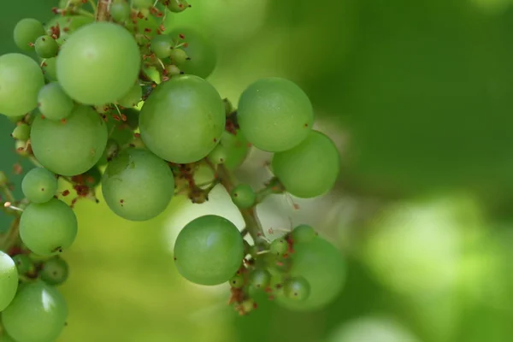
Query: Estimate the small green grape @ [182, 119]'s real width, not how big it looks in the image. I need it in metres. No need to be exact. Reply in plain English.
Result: Best guess: 0.01 metres.
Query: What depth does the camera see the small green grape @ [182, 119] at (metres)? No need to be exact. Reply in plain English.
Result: Estimated at 0.12 metres.
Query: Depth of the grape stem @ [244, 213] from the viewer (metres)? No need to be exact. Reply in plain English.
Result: Maybe 0.14 metres.
